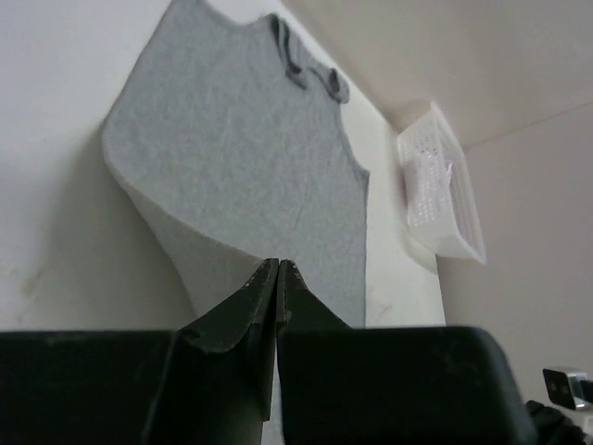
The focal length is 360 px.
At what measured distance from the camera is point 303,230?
48.4cm

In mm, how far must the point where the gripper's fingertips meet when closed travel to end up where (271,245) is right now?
277

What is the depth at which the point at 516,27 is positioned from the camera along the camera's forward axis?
0.65 metres

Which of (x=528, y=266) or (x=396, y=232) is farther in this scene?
(x=528, y=266)

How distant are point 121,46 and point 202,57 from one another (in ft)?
0.34

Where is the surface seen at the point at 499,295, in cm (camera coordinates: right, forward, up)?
(48.5, 82.7, -15.6)

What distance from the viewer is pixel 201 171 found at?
37.2cm

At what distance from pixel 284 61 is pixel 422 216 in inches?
16.84

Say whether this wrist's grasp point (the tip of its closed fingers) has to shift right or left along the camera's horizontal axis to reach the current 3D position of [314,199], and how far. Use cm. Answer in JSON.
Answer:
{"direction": "right", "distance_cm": 4.1}

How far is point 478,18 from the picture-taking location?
0.64 m

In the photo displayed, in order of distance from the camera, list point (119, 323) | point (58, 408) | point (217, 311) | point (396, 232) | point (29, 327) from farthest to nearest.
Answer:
point (396, 232) > point (119, 323) > point (29, 327) > point (217, 311) > point (58, 408)

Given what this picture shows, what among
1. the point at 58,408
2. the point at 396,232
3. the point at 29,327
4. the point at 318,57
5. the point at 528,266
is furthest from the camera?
the point at 528,266

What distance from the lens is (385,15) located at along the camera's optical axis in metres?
0.64

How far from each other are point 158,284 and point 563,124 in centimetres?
97.9

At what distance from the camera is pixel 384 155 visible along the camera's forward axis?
78.9 centimetres

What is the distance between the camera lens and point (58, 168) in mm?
266

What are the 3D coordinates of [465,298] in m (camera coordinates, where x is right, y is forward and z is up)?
(0.428, 0.872, -0.173)

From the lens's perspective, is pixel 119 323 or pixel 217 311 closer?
pixel 217 311

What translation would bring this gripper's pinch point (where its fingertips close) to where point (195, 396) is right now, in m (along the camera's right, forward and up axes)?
(-0.006, -0.109, -0.002)

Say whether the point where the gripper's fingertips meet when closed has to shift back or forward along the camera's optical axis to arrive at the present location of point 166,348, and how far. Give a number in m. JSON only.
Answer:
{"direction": "back", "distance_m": 0.117}

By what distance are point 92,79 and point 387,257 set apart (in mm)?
538

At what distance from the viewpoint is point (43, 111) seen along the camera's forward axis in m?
0.27

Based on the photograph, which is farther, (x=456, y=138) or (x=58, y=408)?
(x=456, y=138)

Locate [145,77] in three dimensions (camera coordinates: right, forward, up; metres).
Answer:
(-0.139, 0.348, 0.146)

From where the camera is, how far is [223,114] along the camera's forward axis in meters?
0.42

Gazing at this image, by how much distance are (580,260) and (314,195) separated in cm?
62.6

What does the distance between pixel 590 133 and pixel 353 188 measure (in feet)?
2.00
